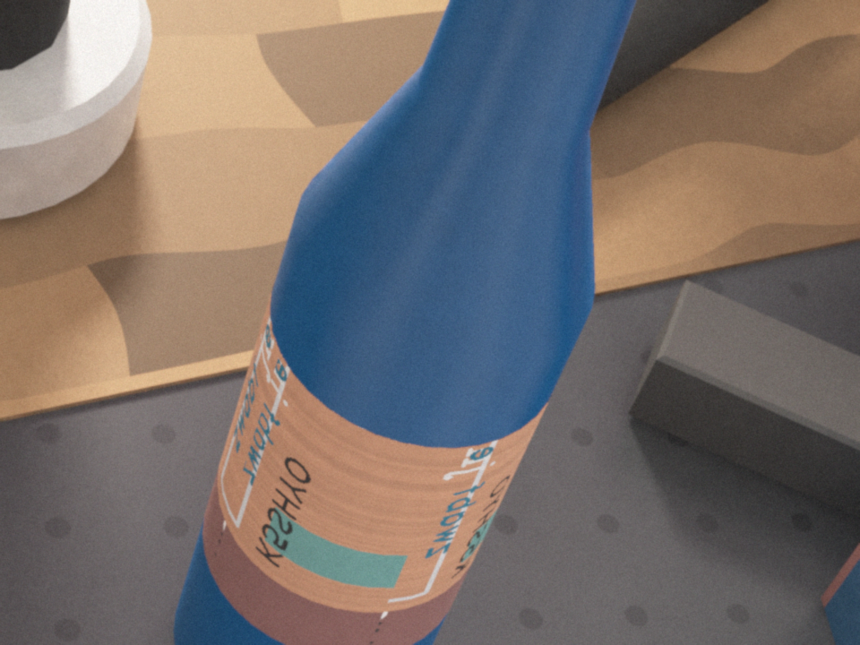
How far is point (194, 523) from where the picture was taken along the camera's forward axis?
498mm

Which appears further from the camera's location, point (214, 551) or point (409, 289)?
point (214, 551)

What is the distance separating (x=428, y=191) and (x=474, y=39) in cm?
3.1

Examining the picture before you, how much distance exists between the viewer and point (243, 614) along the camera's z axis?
17.09 inches

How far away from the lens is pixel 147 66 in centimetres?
60.4

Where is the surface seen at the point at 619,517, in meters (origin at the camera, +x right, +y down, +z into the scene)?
(0.051, 0.052, 0.535)

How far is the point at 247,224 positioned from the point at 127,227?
3.5 centimetres

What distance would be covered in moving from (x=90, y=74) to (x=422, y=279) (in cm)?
21.5

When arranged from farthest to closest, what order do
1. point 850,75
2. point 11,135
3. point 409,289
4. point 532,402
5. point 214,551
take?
point 850,75
point 11,135
point 214,551
point 532,402
point 409,289

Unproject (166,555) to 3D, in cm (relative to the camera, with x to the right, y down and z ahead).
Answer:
(-6.5, 5.7, 48.9)

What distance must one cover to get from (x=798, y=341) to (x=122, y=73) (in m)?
0.202

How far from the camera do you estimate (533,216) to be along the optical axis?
0.353 meters

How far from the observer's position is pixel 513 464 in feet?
1.326

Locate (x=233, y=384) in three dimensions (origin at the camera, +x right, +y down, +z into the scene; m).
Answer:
(-0.052, 0.017, 0.531)

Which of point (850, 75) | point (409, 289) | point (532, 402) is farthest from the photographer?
point (850, 75)

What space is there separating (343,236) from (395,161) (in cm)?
1.9

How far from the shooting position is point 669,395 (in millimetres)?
549

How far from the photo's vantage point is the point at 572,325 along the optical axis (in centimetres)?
37.5

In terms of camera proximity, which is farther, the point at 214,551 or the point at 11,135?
the point at 11,135

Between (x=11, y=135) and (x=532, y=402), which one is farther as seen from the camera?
(x=11, y=135)

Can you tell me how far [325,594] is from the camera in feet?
1.369

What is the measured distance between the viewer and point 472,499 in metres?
0.401

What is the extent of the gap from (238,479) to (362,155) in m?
0.087
